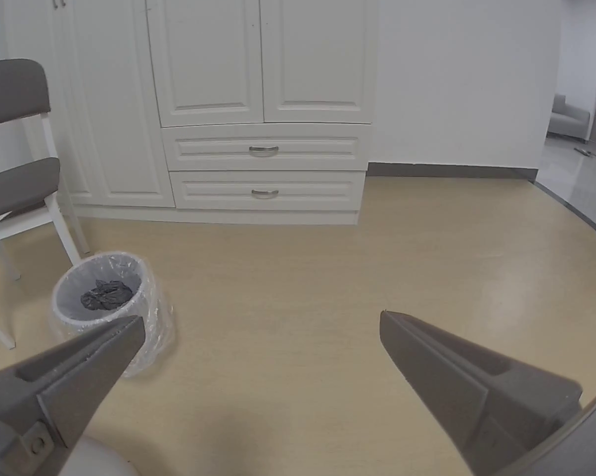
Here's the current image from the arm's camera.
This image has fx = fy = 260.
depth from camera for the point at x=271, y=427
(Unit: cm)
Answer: around 49.5 cm
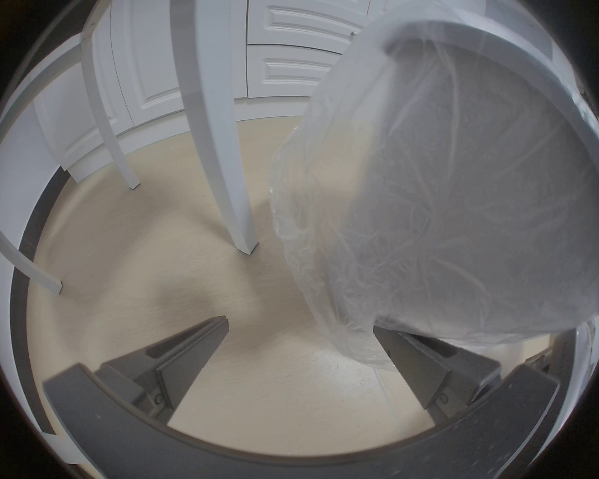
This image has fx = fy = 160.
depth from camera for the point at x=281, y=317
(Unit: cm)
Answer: around 18.1 cm
